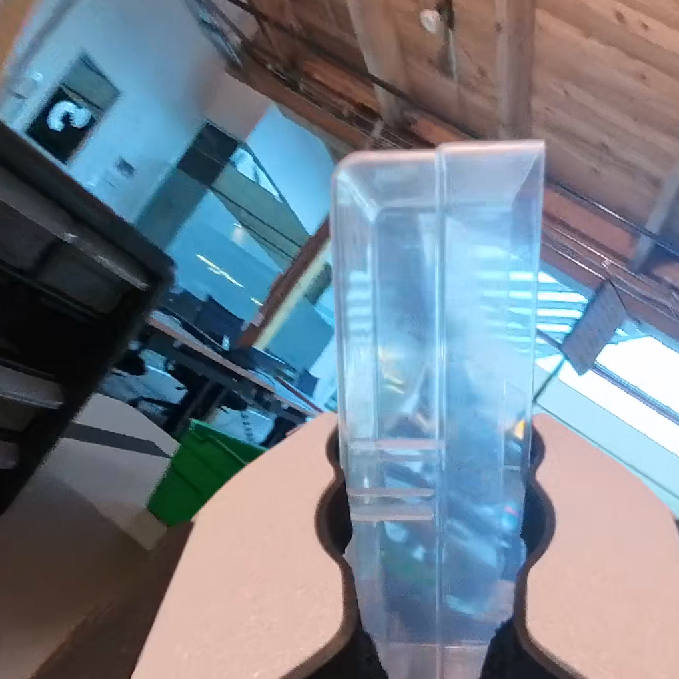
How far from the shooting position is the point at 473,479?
4.35 inches

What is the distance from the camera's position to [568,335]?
78.59 inches

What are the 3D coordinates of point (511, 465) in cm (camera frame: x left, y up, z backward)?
(-3.7, -2.7, -10.9)

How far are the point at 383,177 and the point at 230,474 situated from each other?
18.57 inches

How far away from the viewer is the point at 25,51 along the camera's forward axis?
489.3 cm

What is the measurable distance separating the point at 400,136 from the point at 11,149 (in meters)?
5.38

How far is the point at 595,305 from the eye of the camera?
6.627 feet

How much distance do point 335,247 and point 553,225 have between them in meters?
4.95

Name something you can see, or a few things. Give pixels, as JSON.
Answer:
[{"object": "clear plastic drawer", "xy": [436, 373]}]

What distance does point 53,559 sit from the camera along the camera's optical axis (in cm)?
39.0

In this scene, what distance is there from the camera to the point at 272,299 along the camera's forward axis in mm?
5235

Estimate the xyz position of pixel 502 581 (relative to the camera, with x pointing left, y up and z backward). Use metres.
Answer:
(-0.038, -0.055, -0.111)

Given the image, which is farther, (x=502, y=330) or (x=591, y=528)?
(x=502, y=330)

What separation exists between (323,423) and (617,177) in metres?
4.56

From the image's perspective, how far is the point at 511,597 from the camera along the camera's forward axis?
11.1 centimetres

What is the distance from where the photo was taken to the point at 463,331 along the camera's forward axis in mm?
110
